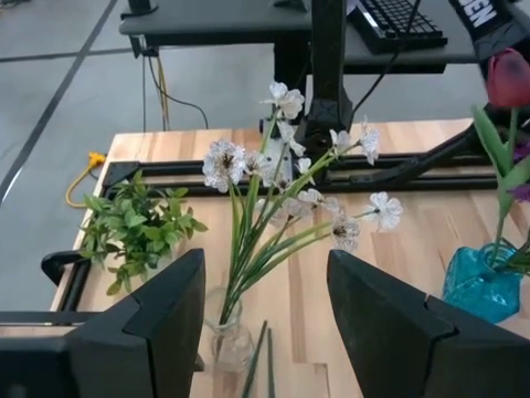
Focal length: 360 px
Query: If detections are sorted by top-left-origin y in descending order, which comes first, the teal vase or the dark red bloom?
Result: the teal vase
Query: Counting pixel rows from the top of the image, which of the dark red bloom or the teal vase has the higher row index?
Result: the teal vase
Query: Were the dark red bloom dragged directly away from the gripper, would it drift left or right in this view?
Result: right
